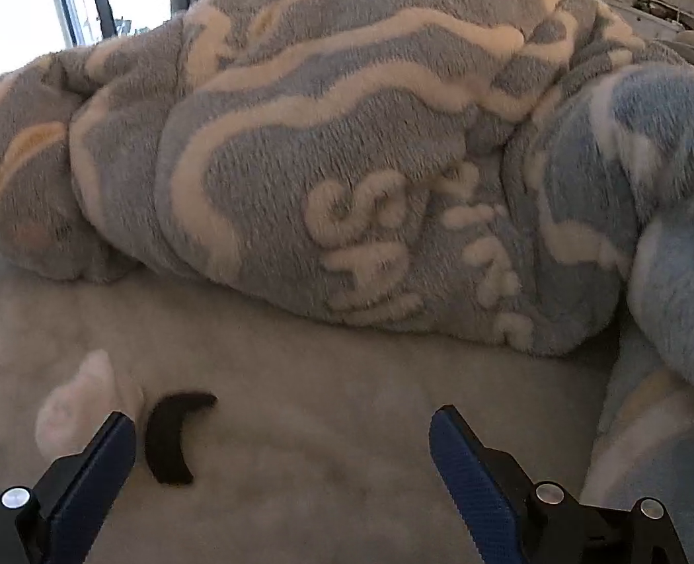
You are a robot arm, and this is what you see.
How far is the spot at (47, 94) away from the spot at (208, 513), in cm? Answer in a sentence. The estimated distance from the spot at (208, 513) to the spot at (47, 94) is 26.3 cm.
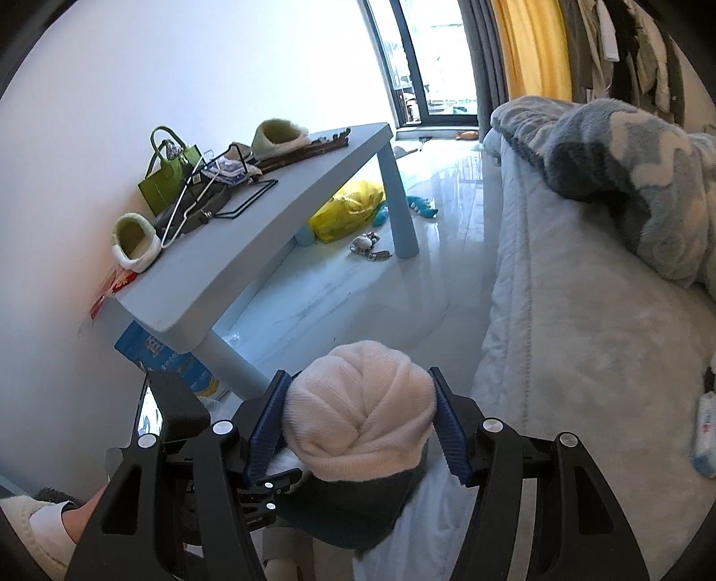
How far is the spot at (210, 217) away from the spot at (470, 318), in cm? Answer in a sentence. The estimated distance from the spot at (470, 318) to the spot at (210, 217) is 67.2 cm.
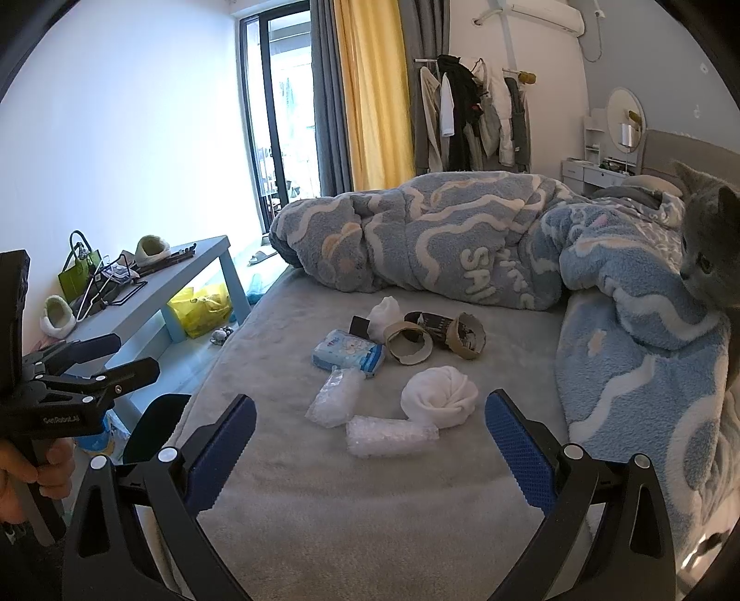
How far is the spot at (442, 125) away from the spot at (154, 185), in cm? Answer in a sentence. The estimated distance from the spot at (154, 185) to the spot at (442, 125) is 170.0 cm.
